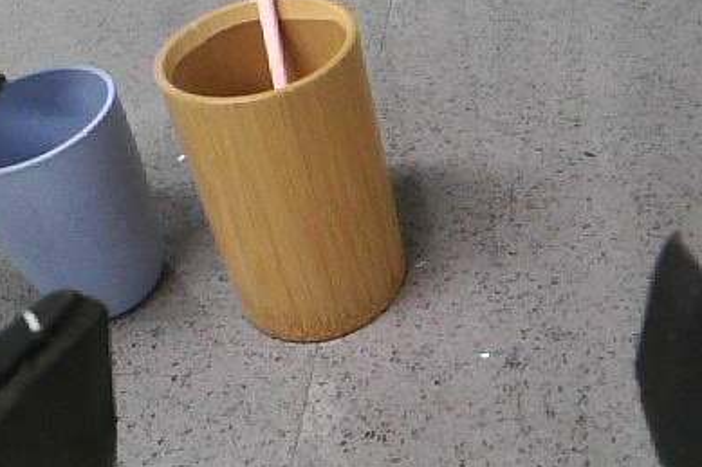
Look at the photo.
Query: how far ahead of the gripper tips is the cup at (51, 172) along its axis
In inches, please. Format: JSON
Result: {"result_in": 9.0}
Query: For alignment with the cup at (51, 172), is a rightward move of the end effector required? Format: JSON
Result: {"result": false}
